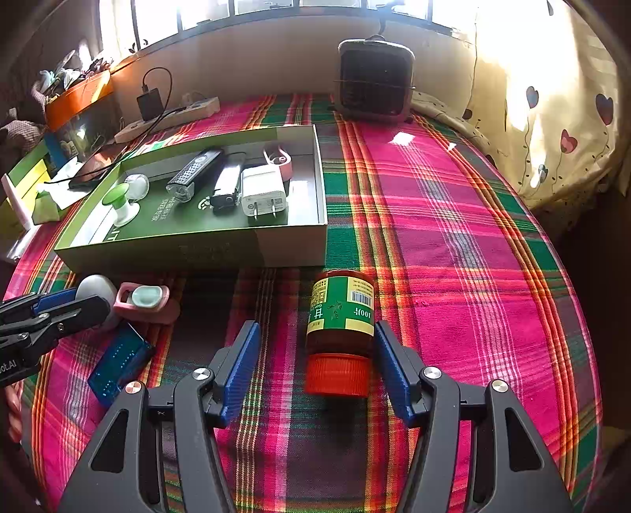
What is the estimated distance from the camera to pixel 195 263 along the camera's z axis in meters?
0.14

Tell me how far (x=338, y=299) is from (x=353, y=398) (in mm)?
51

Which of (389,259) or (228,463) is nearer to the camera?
(228,463)

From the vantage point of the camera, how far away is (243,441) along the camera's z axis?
3.54 inches

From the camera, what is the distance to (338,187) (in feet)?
0.67

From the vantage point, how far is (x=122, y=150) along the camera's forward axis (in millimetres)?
312

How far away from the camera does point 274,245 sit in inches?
5.33

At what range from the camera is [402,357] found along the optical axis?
85mm

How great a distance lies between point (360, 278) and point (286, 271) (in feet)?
0.18

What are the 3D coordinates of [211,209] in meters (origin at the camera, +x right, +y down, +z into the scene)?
(-0.087, -0.047, 0.189)

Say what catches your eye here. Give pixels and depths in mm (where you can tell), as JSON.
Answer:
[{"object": "red cap", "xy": [337, 376], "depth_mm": 90}, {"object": "heart-print curtain", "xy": [552, 118]}, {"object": "mint cap", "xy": [146, 300], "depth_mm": 113}, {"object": "small dark fan", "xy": [375, 79], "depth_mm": 262}]

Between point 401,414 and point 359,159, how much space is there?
234mm

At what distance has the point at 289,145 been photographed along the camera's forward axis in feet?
0.74

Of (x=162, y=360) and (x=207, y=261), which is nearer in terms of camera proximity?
(x=162, y=360)

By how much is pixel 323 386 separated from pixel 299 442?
36 millimetres

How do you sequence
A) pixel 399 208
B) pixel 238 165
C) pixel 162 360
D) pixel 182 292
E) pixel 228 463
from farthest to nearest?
pixel 238 165, pixel 399 208, pixel 182 292, pixel 162 360, pixel 228 463

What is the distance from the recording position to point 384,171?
223 millimetres

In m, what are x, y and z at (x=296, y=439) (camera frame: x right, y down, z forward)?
(-0.008, 0.082, 0.093)
